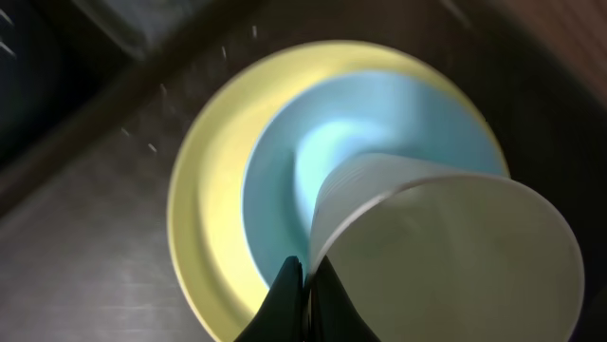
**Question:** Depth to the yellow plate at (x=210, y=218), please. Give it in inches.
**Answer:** about 7.0 inches

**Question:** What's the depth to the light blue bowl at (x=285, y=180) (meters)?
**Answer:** about 0.179 meters

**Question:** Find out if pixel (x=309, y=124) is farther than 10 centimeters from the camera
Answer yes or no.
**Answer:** yes

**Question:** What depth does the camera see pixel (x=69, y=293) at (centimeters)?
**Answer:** about 17.3 centimeters

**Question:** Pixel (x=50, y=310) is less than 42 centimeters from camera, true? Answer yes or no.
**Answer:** yes

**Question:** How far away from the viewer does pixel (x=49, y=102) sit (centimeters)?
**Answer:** about 17.8 centimeters

